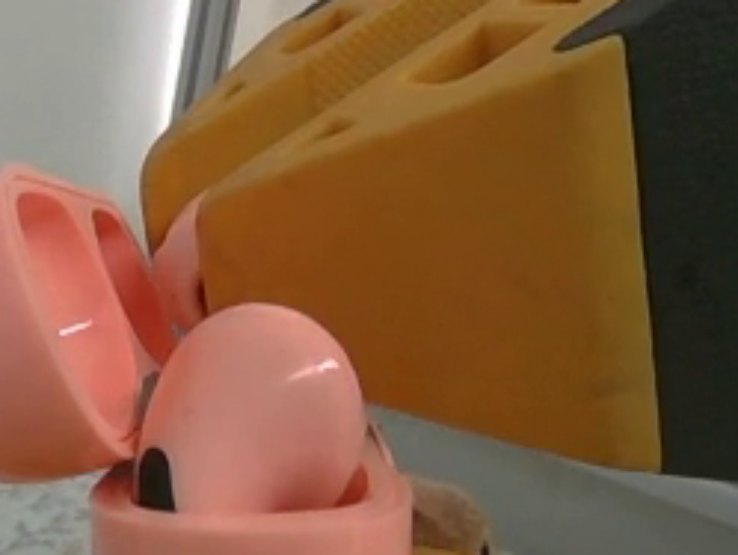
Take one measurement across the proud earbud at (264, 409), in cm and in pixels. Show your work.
Physical size ≈ 1.4 cm
Endpoints: (146, 409), (363, 409)
Size in pixels = 363 − 146 = 217 px
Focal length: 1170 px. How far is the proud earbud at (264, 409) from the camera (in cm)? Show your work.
Depth = focal length × physical size / size in pixels = 1170 × 1.4 / 217 = 7.5 cm
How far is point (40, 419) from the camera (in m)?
0.07
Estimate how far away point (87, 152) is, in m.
0.97
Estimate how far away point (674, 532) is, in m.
0.85
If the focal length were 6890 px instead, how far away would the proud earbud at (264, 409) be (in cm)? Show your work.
Depth = focal length × physical size / size in pixels = 6890 × 1.4 / 217 = 44.5 cm
